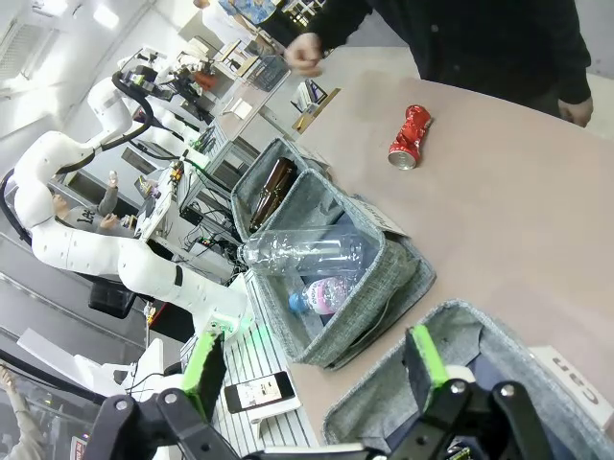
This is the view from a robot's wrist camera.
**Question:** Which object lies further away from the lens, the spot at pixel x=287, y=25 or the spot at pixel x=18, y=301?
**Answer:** spot at pixel x=287, y=25

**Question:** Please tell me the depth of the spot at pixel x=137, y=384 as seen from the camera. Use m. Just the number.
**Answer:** 1.0

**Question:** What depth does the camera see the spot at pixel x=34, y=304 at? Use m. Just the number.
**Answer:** 3.0

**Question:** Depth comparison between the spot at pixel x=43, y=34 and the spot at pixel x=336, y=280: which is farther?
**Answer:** spot at pixel x=43, y=34

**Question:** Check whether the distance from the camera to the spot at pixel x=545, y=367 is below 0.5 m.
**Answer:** Yes.

